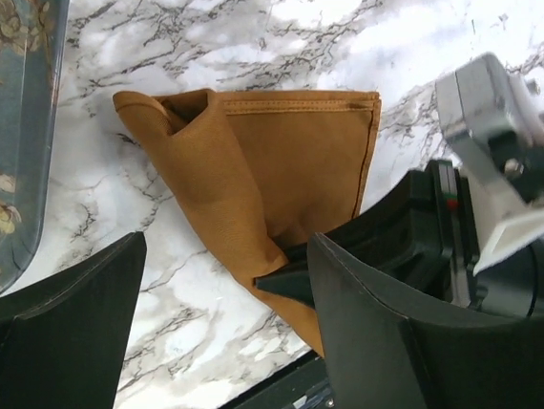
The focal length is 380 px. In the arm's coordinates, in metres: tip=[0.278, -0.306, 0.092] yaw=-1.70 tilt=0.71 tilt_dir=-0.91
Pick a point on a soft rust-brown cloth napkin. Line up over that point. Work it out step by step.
Soft rust-brown cloth napkin: pixel (264, 168)
Spot straight below the gripper: (173, 196)
Error right in the picture ≈ 0.068 m
Error up in the picture ≈ -0.002 m
Picture right, in the arm's axes = (cos(yaw), sin(yaw)) = (cos(-1.70), sin(-1.70)) = (-0.129, -0.992)
Picture up, in the arm's axes = (-sin(yaw), cos(yaw)) = (0.992, -0.129)
Move = error right × picture right + error up × picture up = 0.068 × (-0.129, -0.992) + (-0.002) × (0.992, -0.129) = (-0.011, -0.067) m
Target = tip + move = (0.278, -0.306) + (-0.011, -0.067) = (0.267, -0.373) m
Distance to move = √((-0.011)² + (-0.067)²) = 0.068 m
Lined up already (within 0.02 m)? 0.068 ≥ 0.02, so no
